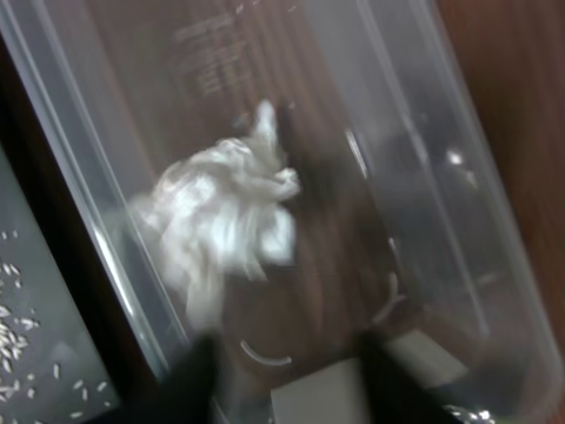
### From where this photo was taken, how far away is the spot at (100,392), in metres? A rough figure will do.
The depth is 0.21 metres.

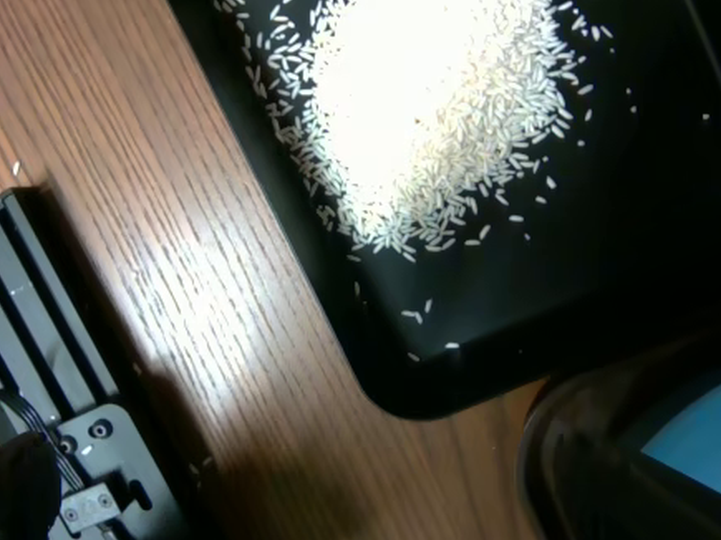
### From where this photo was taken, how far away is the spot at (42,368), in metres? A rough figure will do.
The depth is 0.23 metres.

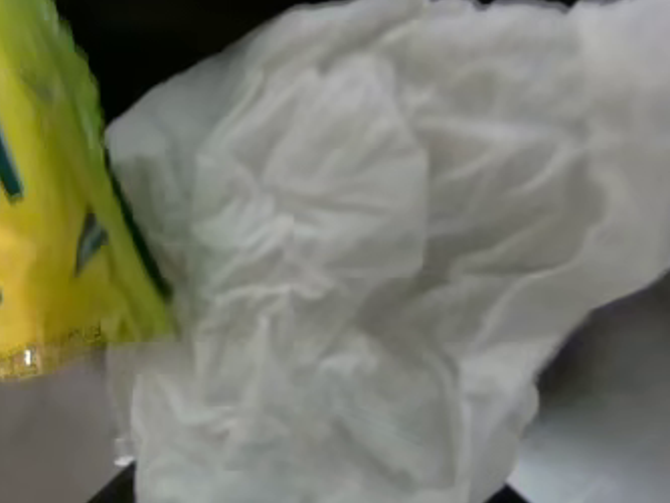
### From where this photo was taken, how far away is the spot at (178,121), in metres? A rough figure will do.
The depth is 0.08 metres.

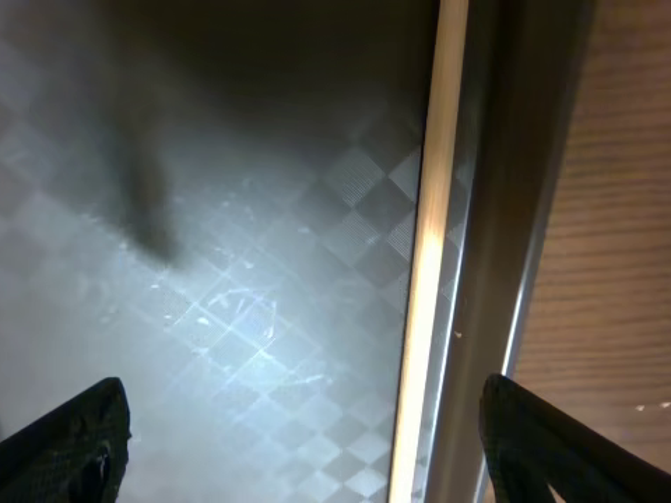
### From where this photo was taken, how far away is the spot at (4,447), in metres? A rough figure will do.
The depth is 0.06 metres.

